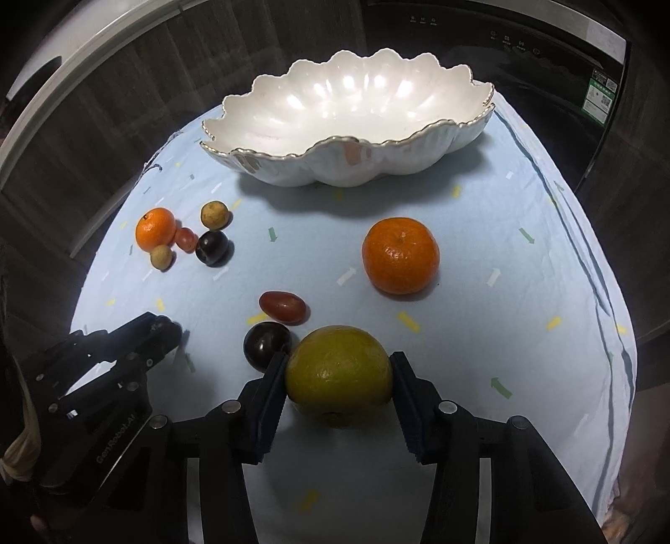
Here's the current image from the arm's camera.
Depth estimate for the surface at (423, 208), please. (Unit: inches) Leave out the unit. 7.0
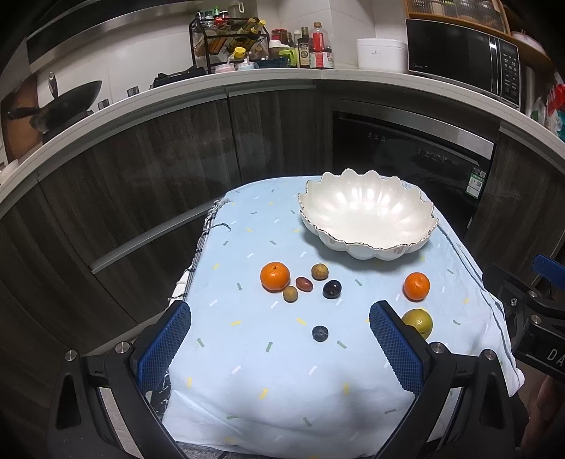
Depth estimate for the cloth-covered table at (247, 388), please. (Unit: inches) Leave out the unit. 8.6
